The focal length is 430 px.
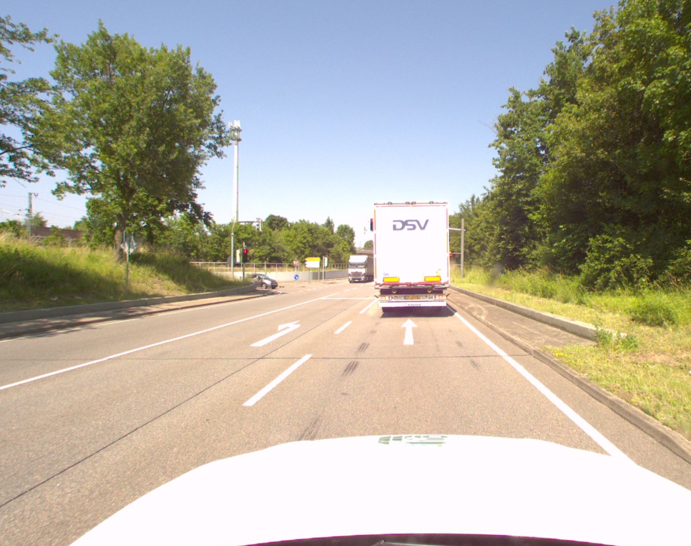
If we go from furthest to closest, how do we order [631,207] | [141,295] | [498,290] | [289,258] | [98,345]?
[289,258] > [498,290] > [141,295] > [631,207] > [98,345]

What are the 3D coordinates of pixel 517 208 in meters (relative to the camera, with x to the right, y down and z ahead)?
(10.56, -3.85, 24.80)

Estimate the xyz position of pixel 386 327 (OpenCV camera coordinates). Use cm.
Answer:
(127, 157, 1240)

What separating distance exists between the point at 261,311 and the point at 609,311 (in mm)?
13570

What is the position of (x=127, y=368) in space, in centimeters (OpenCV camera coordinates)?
(-361, 160, 791)

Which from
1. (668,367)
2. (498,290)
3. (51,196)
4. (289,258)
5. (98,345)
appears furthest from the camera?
(289,258)

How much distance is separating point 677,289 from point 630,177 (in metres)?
3.77

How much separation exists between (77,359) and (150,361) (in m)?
1.67

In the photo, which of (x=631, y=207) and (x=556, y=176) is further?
(x=556, y=176)

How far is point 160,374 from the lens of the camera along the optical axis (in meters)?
7.29

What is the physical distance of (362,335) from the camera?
10.9 m

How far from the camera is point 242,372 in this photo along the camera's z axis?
23.5 ft

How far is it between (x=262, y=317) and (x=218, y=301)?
348 inches

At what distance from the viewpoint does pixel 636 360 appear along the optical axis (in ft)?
20.5

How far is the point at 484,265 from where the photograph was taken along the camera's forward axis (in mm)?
36176

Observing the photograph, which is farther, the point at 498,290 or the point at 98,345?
the point at 498,290

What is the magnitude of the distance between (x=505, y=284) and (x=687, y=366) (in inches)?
748

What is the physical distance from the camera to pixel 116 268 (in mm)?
23563

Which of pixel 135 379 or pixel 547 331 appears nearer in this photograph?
pixel 135 379

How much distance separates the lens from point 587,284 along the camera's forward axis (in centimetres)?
1346

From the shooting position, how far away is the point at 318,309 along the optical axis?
19.3 metres

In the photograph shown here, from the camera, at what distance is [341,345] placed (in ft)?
31.0

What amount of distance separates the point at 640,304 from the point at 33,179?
19842 mm
